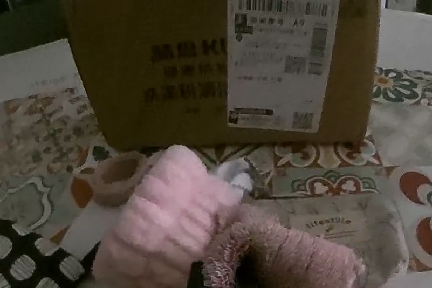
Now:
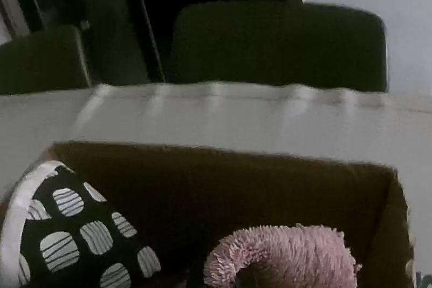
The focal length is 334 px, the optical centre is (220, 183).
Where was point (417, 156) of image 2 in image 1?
hidden
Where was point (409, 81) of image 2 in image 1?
hidden
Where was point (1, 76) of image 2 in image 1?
[4, 40]
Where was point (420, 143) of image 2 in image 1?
hidden
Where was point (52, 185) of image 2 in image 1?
moved
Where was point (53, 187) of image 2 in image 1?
moved
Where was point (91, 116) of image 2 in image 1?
hidden
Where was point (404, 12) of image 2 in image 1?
out of view
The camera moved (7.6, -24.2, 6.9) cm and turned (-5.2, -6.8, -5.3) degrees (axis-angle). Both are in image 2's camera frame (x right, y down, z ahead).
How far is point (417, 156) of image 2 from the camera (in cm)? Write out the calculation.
In image 1: hidden, so can't triangulate
Depth by eye ≈ 36.1 cm
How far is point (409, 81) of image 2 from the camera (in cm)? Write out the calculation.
In image 1: hidden, so can't triangulate
Depth by eye ≈ 122.4 cm
